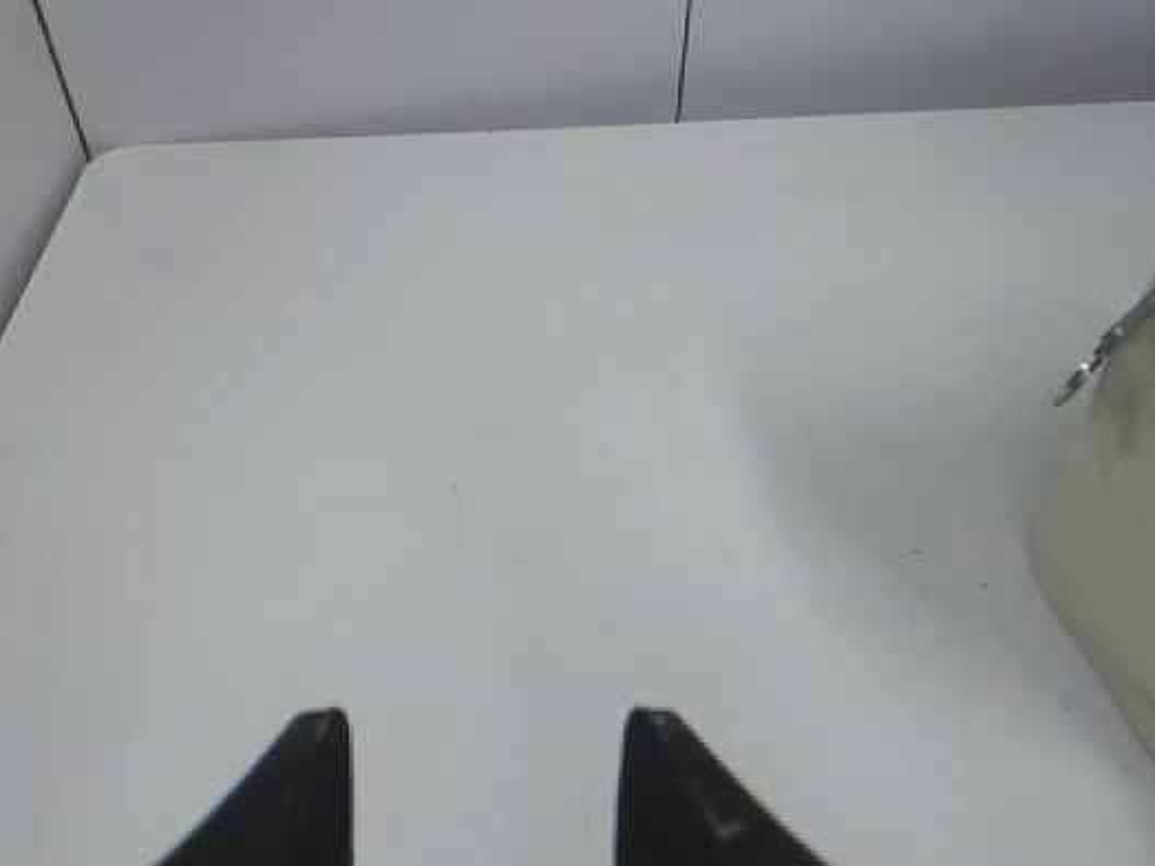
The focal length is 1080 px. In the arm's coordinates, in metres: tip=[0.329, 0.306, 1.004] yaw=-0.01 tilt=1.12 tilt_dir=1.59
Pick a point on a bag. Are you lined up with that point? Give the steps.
Bag: at (1111, 531)
Where the gripper would land if lowered straight down: below the image
Gap right in the image ≈ 0.204 m
Gap up in the image ≈ 0.183 m
Image right, in the arm's axes = (cos(yaw), sin(yaw)) = (cos(-0.01), sin(-0.01)) = (1.000, -0.010)
Image up, in the arm's axes = (-sin(yaw), cos(yaw)) = (0.010, 1.000)
Move = gap right × image right + gap up × image up = 0.204 × (1.000, -0.010) + 0.183 × (0.010, 1.000) = (0.206, 0.181) m
New position = tip + move = (0.329, 0.306) + (0.206, 0.181) = (0.535, 0.487) m
Length of the move = √(0.206² + 0.181²) = 0.274 m
Lined up (within 0.02 m)? 0.274 ≥ 0.02, so no
